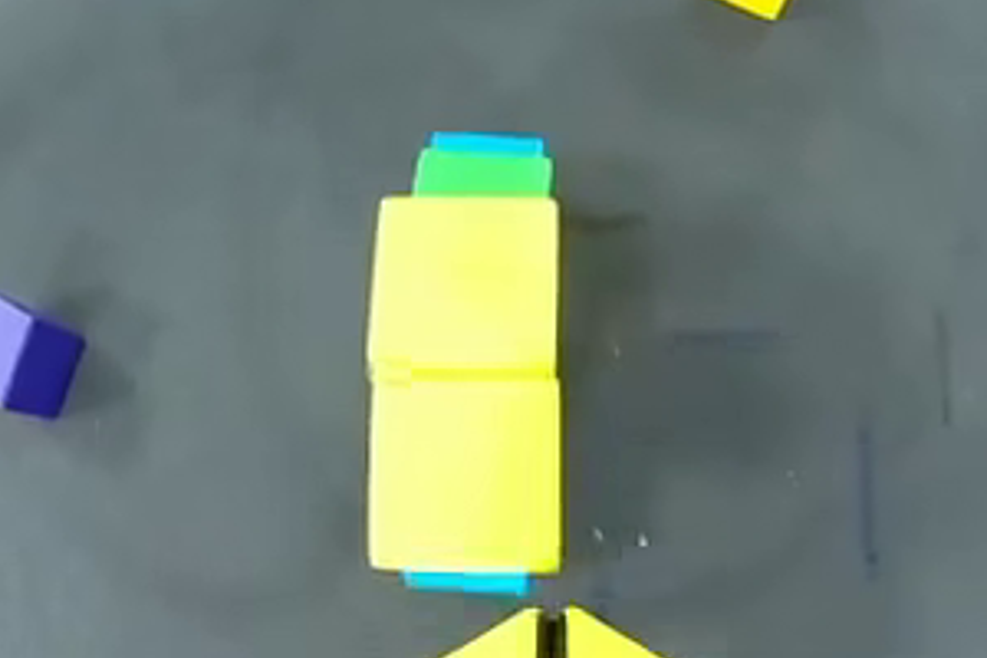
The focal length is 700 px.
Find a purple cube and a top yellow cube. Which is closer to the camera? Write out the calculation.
Purple cube: pixel (18, 356), depth ≈ 16.0 cm
Top yellow cube: pixel (465, 264), depth ≈ 11.0 cm
Compare the depths: 11.0 < 16.0
Closer to the camera: top yellow cube
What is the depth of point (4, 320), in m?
0.161
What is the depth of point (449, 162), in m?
0.145
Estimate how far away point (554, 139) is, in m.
0.212
